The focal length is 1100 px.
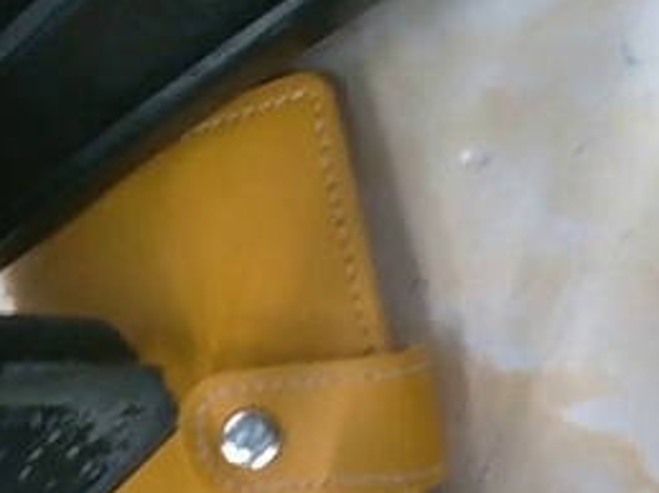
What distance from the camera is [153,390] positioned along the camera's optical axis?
0.567 feet

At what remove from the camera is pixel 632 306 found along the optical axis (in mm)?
163

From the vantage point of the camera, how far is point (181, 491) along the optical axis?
18.5cm

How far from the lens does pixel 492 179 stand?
17.4 centimetres

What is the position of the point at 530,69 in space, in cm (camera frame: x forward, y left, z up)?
(17.1, -3.1, 2.6)

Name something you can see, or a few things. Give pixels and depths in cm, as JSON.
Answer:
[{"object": "holder", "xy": [265, 255], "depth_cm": 18.0}]

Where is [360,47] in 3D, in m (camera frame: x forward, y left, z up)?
(0.185, -0.005, 0.032)

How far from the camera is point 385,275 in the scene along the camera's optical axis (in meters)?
0.18

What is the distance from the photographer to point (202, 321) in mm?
185

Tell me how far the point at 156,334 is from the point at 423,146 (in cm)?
5.6

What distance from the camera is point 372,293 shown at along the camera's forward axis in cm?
17.3

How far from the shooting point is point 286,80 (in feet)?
0.59
